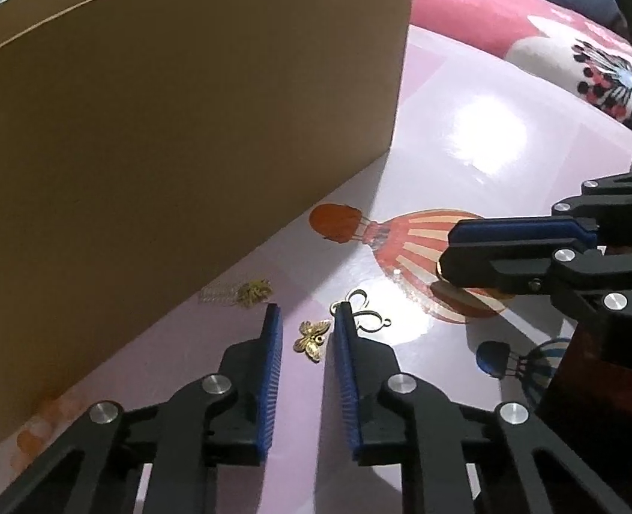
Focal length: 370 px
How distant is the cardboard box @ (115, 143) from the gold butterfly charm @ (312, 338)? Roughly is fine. 9 cm.
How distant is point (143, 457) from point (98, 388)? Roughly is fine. 6 cm.
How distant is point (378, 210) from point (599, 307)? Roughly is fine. 11 cm.
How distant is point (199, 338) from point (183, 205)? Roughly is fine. 5 cm.
